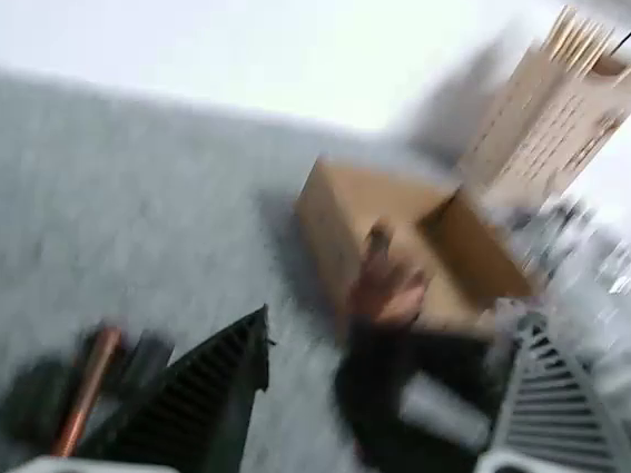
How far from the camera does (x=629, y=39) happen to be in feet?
2.138

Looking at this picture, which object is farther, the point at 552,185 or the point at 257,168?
the point at 552,185

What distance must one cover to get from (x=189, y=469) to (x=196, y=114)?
44.8 centimetres

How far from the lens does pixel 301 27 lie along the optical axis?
0.481m

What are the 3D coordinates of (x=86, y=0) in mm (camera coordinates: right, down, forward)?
(-176, -181, 383)

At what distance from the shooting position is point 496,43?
0.606m

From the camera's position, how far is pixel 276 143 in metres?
0.511

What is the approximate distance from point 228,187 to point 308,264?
100mm

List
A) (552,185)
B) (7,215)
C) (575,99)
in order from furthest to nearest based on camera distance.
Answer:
(552,185)
(575,99)
(7,215)

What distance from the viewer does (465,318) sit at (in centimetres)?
39.4

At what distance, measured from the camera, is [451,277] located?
430mm

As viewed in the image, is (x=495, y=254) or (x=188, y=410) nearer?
(x=188, y=410)

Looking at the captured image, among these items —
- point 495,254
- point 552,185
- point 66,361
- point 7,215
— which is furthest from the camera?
point 552,185

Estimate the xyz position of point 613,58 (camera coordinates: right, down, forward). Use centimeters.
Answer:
(30.4, -18.2, 52.6)

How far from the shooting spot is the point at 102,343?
0.237 meters

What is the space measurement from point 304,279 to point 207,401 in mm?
259

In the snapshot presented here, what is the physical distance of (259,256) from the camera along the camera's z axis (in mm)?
357

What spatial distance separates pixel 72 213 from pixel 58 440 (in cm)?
16.0

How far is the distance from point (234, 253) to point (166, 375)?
0.815 ft

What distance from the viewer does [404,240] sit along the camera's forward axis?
454mm

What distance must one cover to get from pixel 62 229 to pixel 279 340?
147 millimetres

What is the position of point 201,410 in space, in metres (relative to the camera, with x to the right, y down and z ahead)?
(-0.021, 0.033, 0.093)

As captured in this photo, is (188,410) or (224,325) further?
(224,325)
